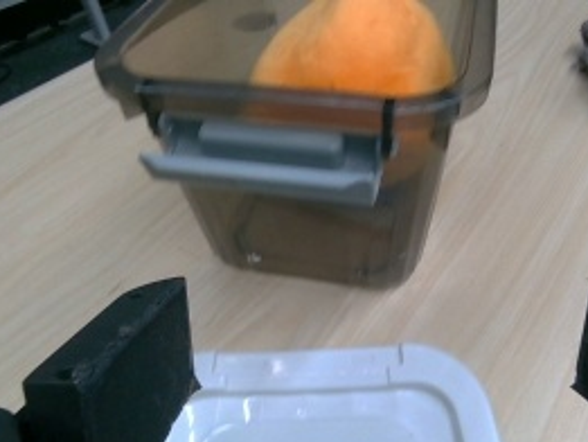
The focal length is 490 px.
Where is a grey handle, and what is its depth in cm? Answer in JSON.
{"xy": [300, 163], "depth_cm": 19.1}
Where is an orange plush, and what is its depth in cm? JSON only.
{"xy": [357, 46], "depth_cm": 26.3}
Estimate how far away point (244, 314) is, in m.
0.27
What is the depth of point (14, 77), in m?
1.88
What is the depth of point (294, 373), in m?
0.24
